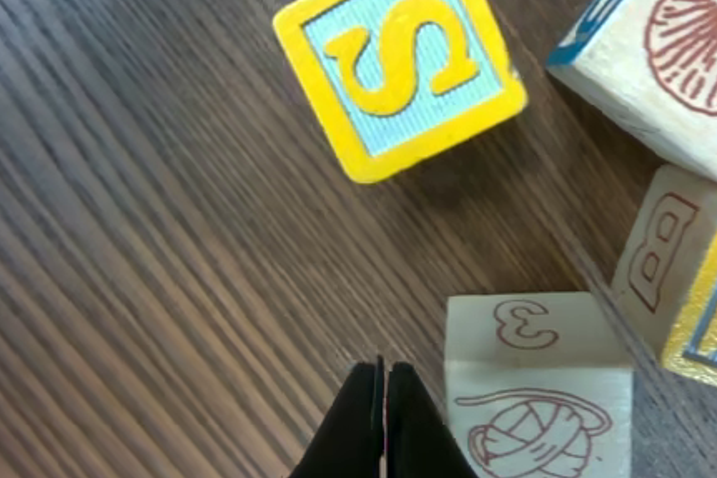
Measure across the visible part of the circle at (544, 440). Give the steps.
True size ≈ 2.0 cm
Edges: (468, 440), (591, 440)
Size in the image = 591 − 468 = 123 px
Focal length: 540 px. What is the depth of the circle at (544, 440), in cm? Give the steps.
Depth = focal length × true size ÷ size in the image = 540 × 2.0 ÷ 123 = 8.8 cm
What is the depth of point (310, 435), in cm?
13.2
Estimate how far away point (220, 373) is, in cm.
13.1
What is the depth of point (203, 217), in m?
0.123
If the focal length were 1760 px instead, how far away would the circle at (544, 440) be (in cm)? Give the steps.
Depth = focal length × true size ÷ size in the image = 1760 × 2.0 ÷ 123 = 28.6 cm
